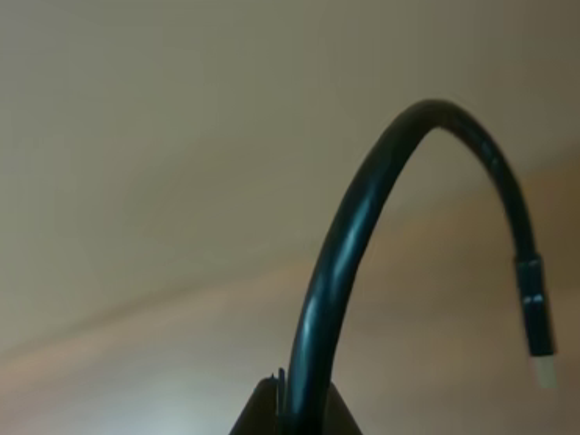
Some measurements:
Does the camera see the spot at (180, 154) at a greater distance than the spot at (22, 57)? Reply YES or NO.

YES

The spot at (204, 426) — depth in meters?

0.547 meters

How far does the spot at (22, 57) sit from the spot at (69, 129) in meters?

0.071 meters

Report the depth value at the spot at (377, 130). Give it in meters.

0.452 meters

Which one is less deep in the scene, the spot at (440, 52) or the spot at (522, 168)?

the spot at (440, 52)

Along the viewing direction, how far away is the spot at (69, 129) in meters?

0.416 meters

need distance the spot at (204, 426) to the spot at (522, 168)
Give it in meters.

0.432 meters

